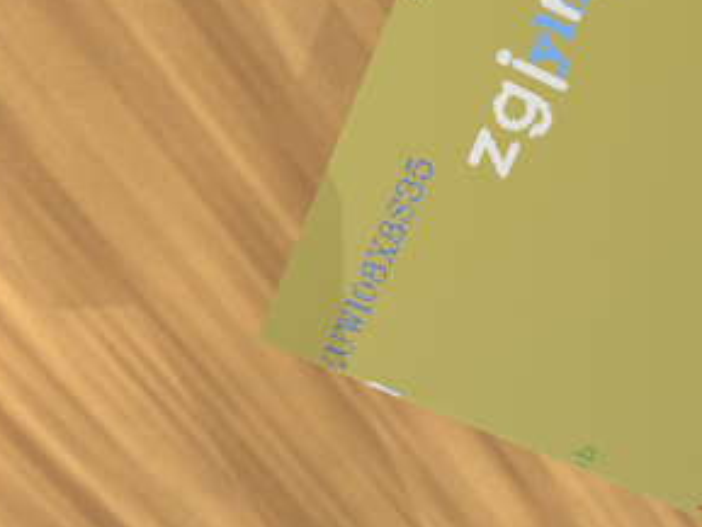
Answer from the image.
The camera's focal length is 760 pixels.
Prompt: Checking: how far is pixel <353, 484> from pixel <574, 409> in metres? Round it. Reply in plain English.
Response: The actual distance between pixel <353, 484> and pixel <574, 409> is close to 0.04 m.

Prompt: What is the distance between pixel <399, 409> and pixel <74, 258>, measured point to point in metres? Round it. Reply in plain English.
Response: A straight line from pixel <399, 409> to pixel <74, 258> would be 0.06 m long.

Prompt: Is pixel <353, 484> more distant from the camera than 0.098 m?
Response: Yes.

